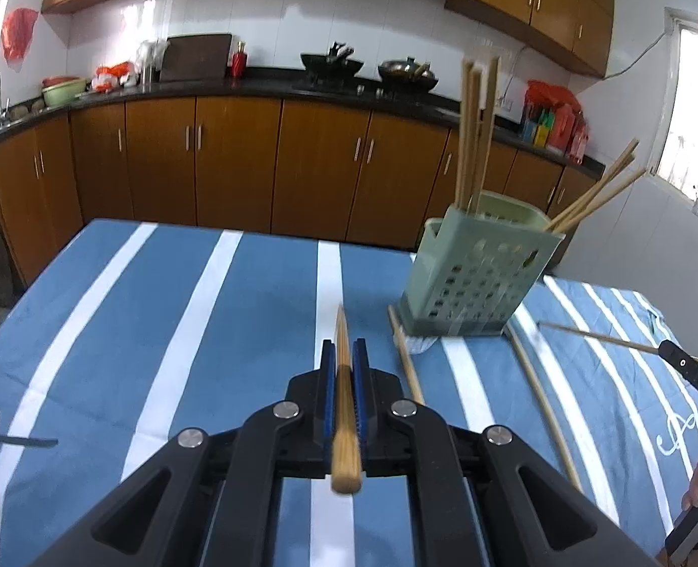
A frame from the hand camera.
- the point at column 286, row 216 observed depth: 139.8 centimetres.
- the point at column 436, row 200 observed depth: 142.9 centimetres.
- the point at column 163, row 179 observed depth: 118.6 centimetres.
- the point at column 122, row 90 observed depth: 105.3 centimetres.
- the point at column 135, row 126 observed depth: 99.5 centimetres.
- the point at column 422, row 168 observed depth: 131.8 centimetres.
